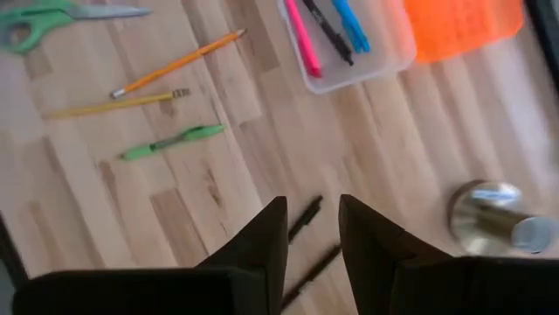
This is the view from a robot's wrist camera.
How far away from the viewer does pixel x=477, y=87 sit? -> 367 mm.
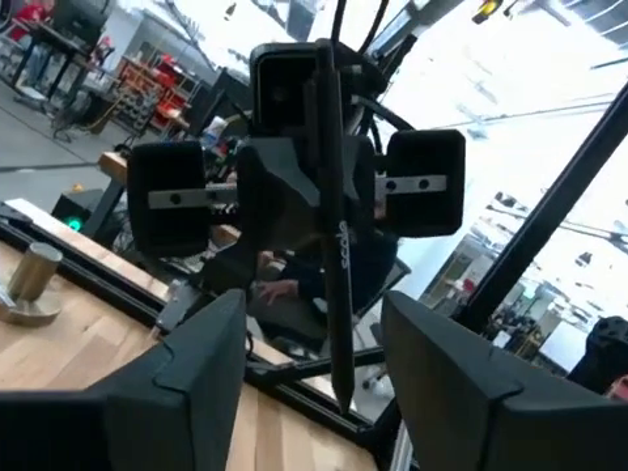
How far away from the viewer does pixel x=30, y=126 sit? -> 4322 mm.
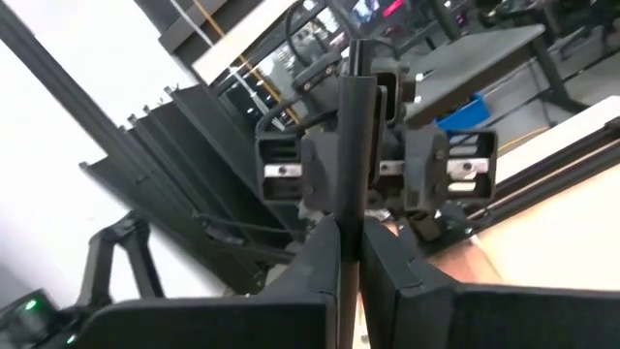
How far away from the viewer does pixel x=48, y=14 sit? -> 2590 mm.
